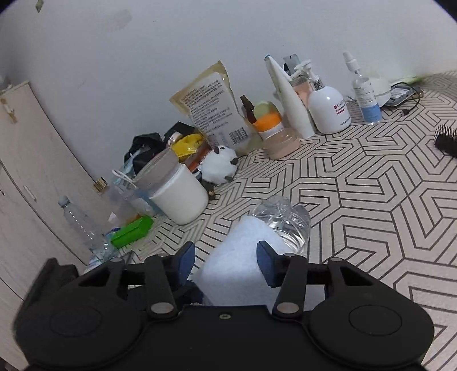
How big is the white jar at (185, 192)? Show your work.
Actual span ≈ 9.0 cm
Opposite edges: (165, 213), (197, 181)
Span in the image = √((197 - 165)² + (213 - 181)²) = 45 px
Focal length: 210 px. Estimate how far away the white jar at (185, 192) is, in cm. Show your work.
Distance from the camera = focal length × actual span / span in the image = 210 × 9.0 / 45 = 42.0 cm
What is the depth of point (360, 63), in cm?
36.1
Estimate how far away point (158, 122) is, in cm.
70.0
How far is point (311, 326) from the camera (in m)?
0.05
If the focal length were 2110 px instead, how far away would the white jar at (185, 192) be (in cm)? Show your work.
Distance from the camera = focal length × actual span / span in the image = 2110 × 9.0 / 45 = 422.0 cm
